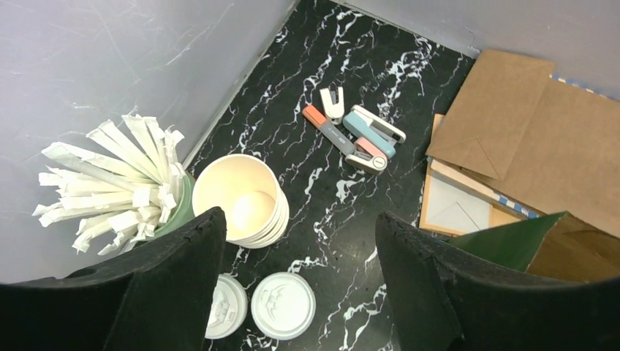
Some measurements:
Along the gripper's pointing direction, would the white plastic lid near <283, 299> lie beyond a 20 cm advance? (yes/no) No
Sideways adjustment for the white plastic lid near <283, 299>? Tell me briefly. Just about 2.8 cm left.
